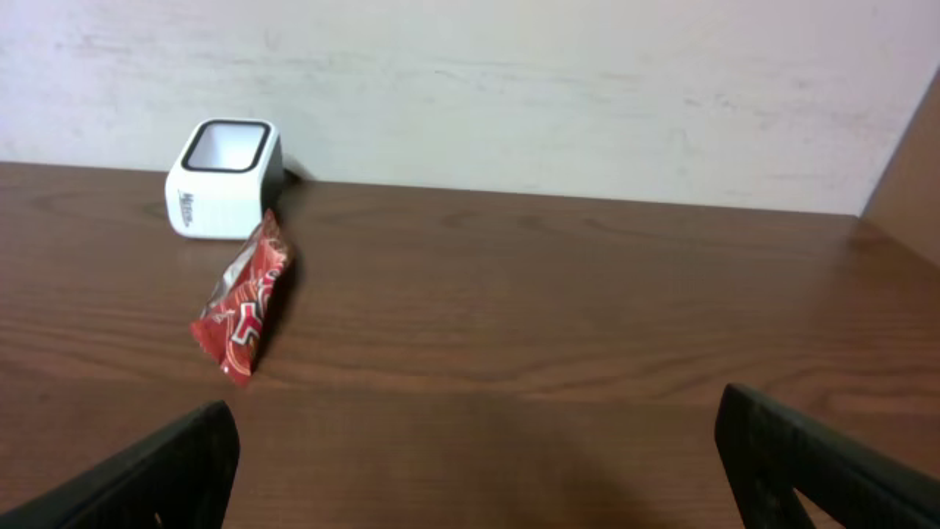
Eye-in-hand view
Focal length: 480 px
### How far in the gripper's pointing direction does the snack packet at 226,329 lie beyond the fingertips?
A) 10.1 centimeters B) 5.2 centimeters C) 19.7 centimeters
C) 19.7 centimeters

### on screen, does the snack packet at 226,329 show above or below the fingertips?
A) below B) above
B) above

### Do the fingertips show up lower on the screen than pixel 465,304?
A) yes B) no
A) yes

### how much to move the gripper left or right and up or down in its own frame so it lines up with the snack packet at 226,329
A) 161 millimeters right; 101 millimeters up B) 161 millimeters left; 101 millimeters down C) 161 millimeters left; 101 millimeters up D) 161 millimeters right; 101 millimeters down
B) 161 millimeters left; 101 millimeters down

